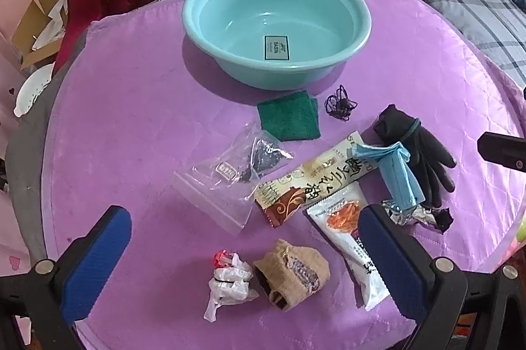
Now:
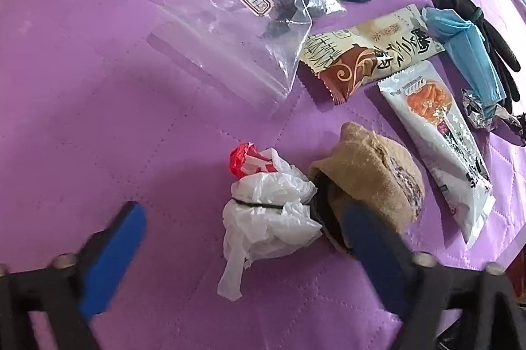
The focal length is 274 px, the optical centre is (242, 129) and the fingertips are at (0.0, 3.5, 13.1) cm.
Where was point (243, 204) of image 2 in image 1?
[217, 280]
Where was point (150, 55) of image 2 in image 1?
[174, 195]
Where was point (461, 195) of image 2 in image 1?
[360, 277]
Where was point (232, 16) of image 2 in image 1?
[213, 181]
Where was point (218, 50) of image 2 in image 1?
[207, 200]
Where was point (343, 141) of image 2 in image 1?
[270, 251]
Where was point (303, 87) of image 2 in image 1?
[258, 216]
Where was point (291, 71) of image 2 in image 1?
[247, 211]
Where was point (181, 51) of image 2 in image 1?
[188, 199]
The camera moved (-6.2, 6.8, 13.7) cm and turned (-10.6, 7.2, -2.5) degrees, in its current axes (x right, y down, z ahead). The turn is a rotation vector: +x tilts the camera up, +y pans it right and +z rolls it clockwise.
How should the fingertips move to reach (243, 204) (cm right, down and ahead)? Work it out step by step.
In image 1: (217, 280)
Lens distortion: too large to triangulate
Estimated depth ≈ 11.8 cm
Right of the camera = (x − centre x) × depth / focal length = (243 − 242) × 11.8 / 274 = 0.0 cm
Down from the camera = (y − centre y) × depth / focal length = (204 − 129) × 11.8 / 274 = 3.2 cm
From the fingertips = (right, down, depth) − fingertips = (0.0, 3.2, 11.8) − (0.0, 3.5, 13.1) = (0.0, -0.3, -1.3) cm
Would closing now pinch that exact spot? yes
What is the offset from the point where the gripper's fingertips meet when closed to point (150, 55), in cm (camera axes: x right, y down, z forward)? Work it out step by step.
In image 1: (174, 195)
Lens distortion: too large to triangulate
Estimated depth ≈ 17.2 cm
Right of the camera ≈ -6.1 cm
Down from the camera ≈ -5.0 cm
From the fingertips = (right, down, depth) − fingertips = (-6.1, -5.0, 17.2) − (0.0, 3.5, 13.1) = (-6.1, -8.5, 4.1) cm
Would closing now pinch that exact spot? no
